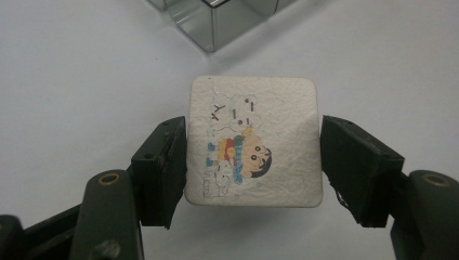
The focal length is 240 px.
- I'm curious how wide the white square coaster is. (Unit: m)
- about 0.050 m
